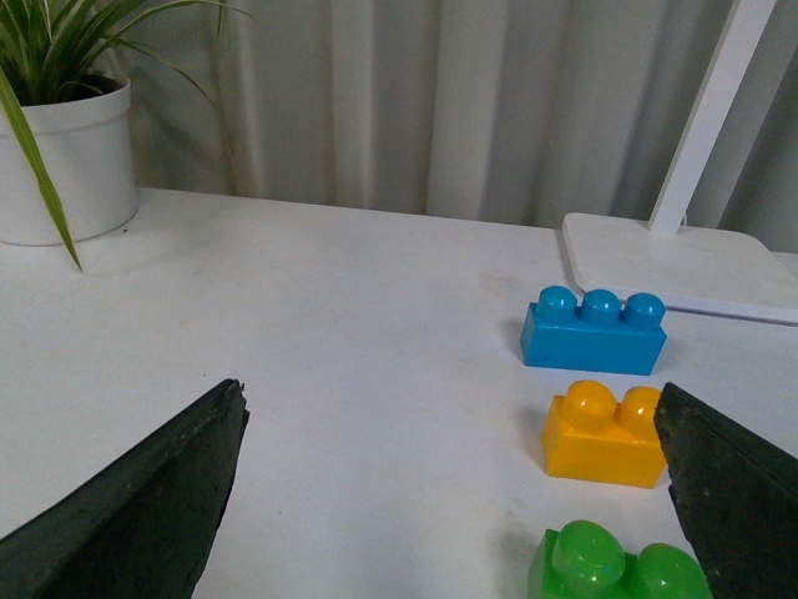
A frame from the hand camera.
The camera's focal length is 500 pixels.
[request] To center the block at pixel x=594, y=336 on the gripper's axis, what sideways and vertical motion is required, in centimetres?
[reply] 13.0 centimetres right, 12.9 centimetres down
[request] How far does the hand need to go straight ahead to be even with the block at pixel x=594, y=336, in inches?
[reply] Approx. 8.6 inches
